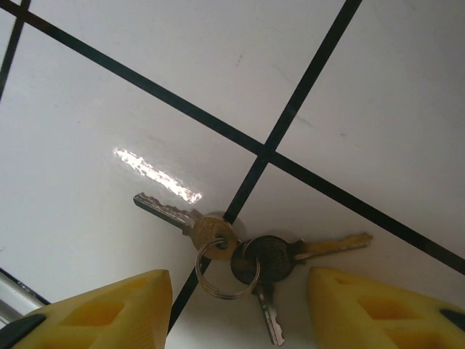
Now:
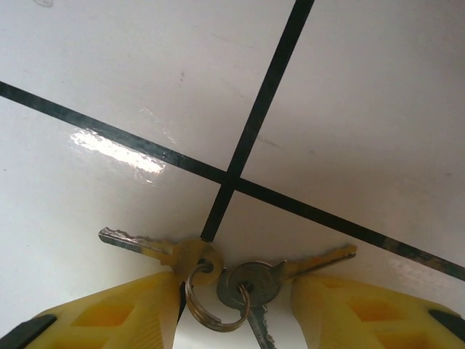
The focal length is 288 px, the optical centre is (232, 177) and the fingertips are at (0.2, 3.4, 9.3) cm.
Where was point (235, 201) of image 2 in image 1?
[267, 174]
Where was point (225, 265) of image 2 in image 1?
[244, 238]
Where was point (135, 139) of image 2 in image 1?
[191, 108]
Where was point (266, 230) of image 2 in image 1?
[290, 206]
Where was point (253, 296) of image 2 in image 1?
[265, 271]
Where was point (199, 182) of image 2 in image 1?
[238, 151]
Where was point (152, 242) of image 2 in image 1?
[178, 213]
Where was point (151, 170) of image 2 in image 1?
[198, 136]
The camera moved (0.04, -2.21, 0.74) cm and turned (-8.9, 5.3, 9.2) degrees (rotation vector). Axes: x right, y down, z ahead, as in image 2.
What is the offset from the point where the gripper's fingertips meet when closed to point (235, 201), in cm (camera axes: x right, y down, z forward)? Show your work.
In image 1: (267, 174)
Lens distortion: small
Without the rotation = (267, 174) rotated by (8.9, -5.3, -9.2) degrees = (236, 126)
Shift in y = 126 - 201 = -75 px
Pixels from centre = 126 - 177 = -51 px
Depth = (focal length · move down - pixels from centre · move ahead) / shift = (288 · (-2.21) - (-51) · 0.74) / (-75) = (-636.48 - (-37.74)) / (-75) = -598.74 / (-75) = 8.0 cm
Right of the camera = (x - centre x) · depth / focal length = (235 - 232) · 8.0 / 288 = 0.1 cm
Down from the camera = (y - centre y) · depth / focal length = (201 - 177) · 8.0 / 288 = 0.7 cm
Offset = (right, down, depth) - fingertips = (0.1, 0.7, 8.0) - (0.2, 3.4, 9.3) = (-0.1, -2.7, -1.3) cm
Between the fingers? no
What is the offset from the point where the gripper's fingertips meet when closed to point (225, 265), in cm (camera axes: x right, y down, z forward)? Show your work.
In image 1: (244, 238)
Lens distortion: small
Without the rotation = (244, 238) rotated by (8.9, -5.3, -9.2) degrees = (223, 192)
Shift in y = 192 - 265 = -73 px
Pixels from centre = 192 - 177 = 15 px
Depth = (focal length · move down - pixels from centre · move ahead) / shift = (288 · (-2.21) - 15 · 0.74) / (-73) = (-636.48 - 11.1) / (-73) = -647.58 / (-73) = 8.9 cm
Right of the camera = (x - centre x) · depth / focal length = (225 - 232) · 8.9 / 288 = -0.2 cm
Down from the camera = (y - centre y) · depth / focal length = (265 - 177) · 8.9 / 288 = 2.7 cm
Offset = (right, down, depth) - fingertips = (-0.2, 2.7, 8.9) - (0.2, 3.4, 9.3) = (-0.4, -0.7, -0.4) cm
Between the fingers? yes
